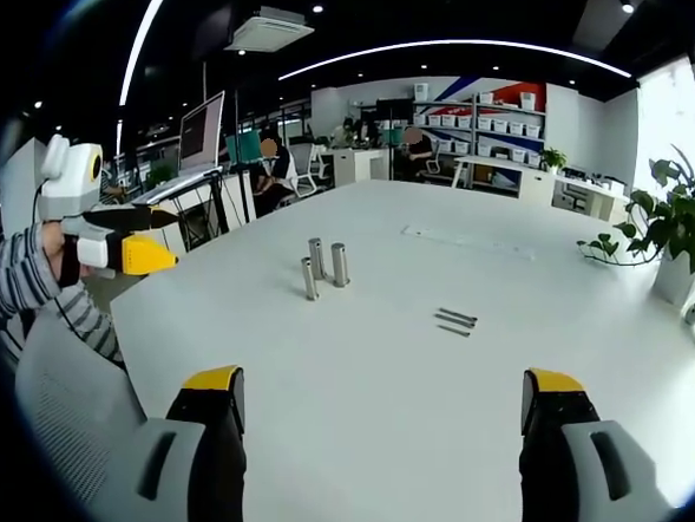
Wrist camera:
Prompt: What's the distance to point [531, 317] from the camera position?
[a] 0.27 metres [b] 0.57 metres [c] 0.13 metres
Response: [a] 0.27 metres

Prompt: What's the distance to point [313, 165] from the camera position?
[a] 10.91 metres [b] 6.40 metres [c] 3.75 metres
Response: [c] 3.75 metres

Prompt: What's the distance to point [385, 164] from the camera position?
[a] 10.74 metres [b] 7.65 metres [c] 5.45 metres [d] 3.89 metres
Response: [d] 3.89 metres

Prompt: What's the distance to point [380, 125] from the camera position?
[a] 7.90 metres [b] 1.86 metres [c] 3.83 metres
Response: [c] 3.83 metres

